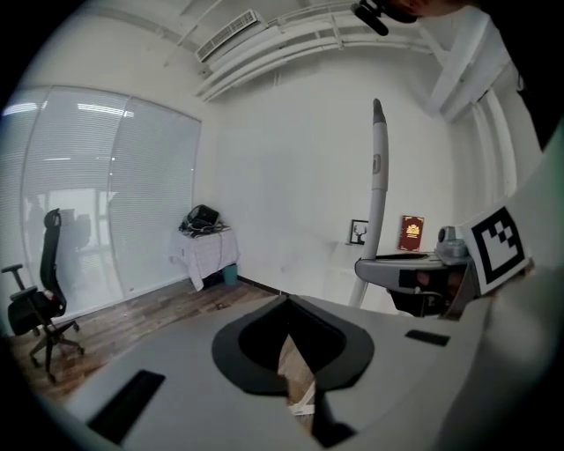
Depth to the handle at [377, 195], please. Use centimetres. 14.4 centimetres
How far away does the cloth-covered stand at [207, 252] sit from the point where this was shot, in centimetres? 130.4 centimetres
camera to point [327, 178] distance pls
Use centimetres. 110.5 centimetres
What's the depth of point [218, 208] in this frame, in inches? 70.5 inches
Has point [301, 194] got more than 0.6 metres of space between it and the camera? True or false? True
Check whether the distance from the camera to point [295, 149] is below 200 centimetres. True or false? True
